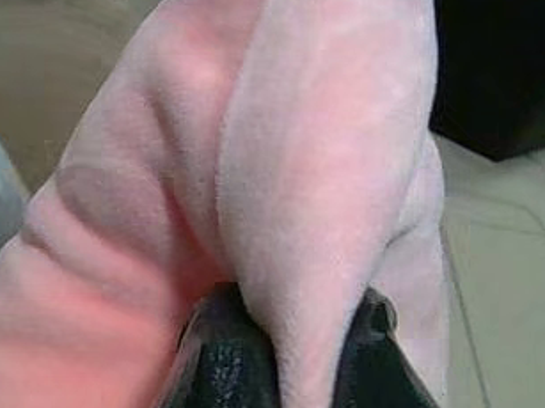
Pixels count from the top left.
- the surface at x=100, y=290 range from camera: 11.6cm
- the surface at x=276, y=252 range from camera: 8.1cm
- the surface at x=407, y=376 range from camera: 6.9cm
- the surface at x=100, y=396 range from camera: 11.0cm
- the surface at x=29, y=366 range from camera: 11.6cm
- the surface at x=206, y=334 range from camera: 7.7cm
